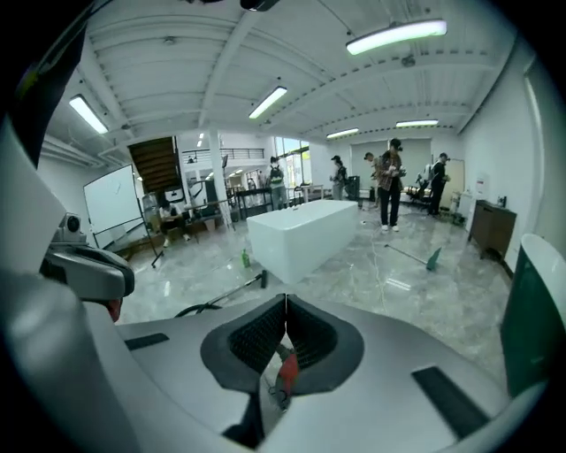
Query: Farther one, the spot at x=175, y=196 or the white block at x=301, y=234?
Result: The spot at x=175, y=196
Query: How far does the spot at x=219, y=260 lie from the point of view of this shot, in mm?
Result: Around 1805 millimetres
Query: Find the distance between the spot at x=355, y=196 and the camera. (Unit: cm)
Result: Around 519.8 centimetres
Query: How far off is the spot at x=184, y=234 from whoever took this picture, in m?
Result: Around 2.819 metres
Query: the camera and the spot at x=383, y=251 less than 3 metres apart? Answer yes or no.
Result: Yes
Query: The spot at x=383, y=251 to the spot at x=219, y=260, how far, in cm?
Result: Around 227.9 centimetres
